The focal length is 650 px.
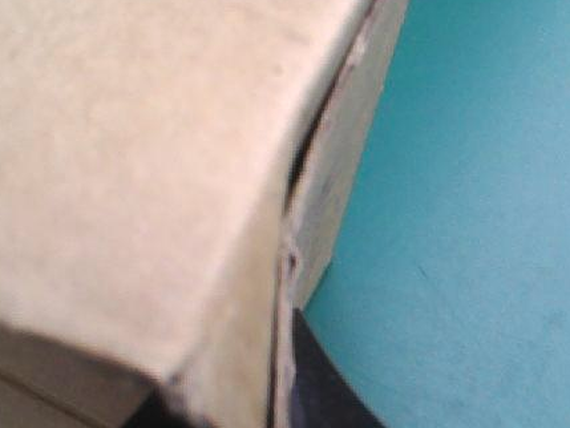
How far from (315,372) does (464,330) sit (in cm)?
16.1

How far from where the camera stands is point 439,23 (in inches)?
12.47

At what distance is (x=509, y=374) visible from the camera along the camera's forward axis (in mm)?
236

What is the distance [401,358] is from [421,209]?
0.202 ft

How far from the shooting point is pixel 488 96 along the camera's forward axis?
293 millimetres

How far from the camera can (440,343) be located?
243 mm

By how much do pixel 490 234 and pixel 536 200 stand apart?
0.024m

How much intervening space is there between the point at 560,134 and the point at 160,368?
0.251 meters

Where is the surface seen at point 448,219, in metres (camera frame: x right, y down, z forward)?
(0.064, 0.002, 0.266)

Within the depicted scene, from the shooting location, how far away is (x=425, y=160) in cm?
28.0

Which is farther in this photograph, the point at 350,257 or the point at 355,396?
the point at 350,257

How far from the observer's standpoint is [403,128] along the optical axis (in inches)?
11.38

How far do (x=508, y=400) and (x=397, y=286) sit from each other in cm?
5.3

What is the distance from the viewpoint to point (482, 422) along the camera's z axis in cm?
22.9

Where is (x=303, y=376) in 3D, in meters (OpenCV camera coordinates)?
(0.003, 0.023, 0.094)

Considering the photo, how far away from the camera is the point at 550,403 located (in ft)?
0.757

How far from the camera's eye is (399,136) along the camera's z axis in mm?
287

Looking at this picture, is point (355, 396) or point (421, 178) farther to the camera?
point (421, 178)

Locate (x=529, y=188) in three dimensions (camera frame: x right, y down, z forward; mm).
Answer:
(97, -11, 270)

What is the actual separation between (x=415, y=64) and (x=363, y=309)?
0.122 m

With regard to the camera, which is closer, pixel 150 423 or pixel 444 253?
pixel 150 423
